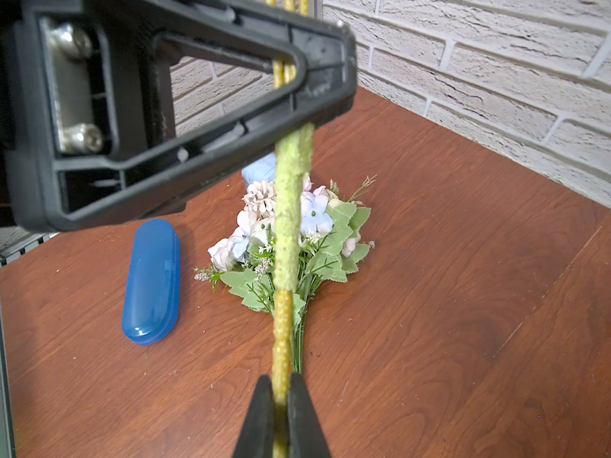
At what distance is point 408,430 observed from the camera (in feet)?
0.933

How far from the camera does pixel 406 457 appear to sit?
10.75 inches

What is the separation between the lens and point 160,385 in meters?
0.312

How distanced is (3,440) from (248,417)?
1.321 ft

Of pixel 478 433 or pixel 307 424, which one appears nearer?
pixel 307 424

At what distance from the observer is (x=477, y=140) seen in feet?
1.719

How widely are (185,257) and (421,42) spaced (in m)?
0.503

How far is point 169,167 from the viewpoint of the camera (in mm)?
71

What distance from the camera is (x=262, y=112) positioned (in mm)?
73

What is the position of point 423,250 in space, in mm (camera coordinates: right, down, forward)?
(148, 26, 392)

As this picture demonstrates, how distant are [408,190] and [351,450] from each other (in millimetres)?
320

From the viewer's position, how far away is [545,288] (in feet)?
1.176

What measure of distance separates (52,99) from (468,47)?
21.59 inches

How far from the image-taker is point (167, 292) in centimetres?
33.8

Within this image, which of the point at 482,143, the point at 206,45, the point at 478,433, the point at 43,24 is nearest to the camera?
the point at 43,24

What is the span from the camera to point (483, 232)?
404 mm

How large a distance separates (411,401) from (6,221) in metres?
0.330

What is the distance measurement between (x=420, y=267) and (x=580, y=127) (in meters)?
0.278

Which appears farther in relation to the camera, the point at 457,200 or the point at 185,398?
the point at 457,200

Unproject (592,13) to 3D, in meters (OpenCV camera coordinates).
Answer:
(0.318, -0.226, 0.355)

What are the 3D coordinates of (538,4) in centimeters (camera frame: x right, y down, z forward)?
(28.2, -25.7, 38.2)

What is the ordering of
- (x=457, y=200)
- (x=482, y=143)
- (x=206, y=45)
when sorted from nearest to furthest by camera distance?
(x=206, y=45) → (x=457, y=200) → (x=482, y=143)
